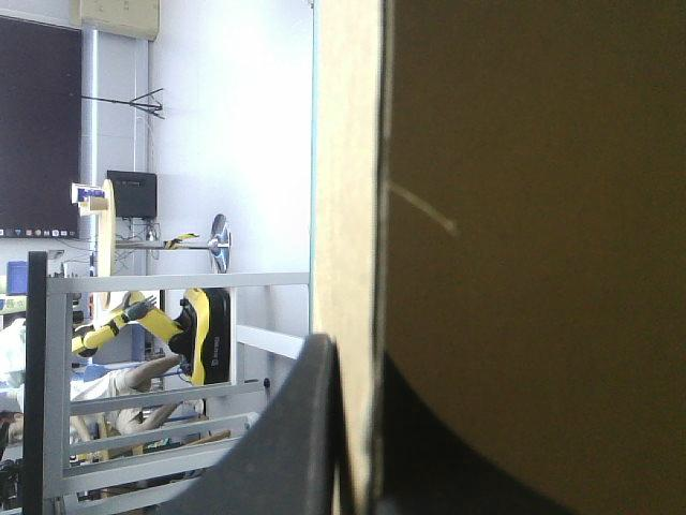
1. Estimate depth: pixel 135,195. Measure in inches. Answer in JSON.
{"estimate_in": 151.9}
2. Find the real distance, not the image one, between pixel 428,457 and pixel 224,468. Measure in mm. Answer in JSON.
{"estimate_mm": 26}
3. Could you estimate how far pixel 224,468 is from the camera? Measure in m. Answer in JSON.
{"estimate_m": 0.069}
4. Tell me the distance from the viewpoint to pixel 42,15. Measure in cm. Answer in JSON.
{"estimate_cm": 407.3}
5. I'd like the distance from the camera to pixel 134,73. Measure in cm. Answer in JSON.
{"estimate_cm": 424.6}
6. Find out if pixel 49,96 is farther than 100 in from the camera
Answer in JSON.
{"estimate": true}
